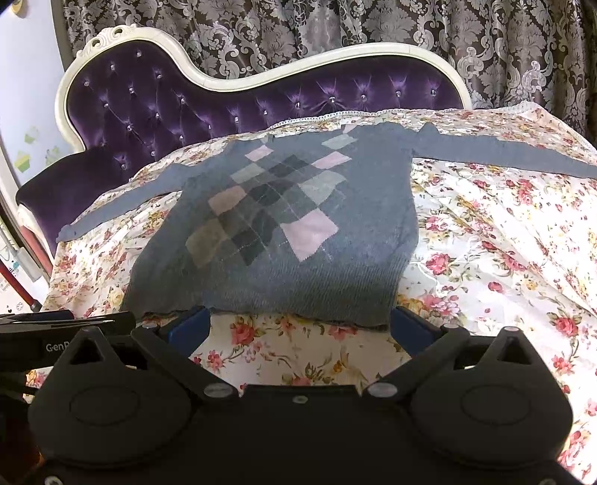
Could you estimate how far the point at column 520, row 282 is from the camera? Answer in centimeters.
Maybe 15.5 centimeters.
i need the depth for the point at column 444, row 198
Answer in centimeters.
29.7 centimeters or so.
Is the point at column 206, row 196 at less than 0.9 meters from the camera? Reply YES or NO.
YES
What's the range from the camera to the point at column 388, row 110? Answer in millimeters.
That's 622 millimeters.
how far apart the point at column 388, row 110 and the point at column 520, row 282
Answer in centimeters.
About 59.6 centimeters apart.
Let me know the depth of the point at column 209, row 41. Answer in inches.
Roughly 23.9 inches.
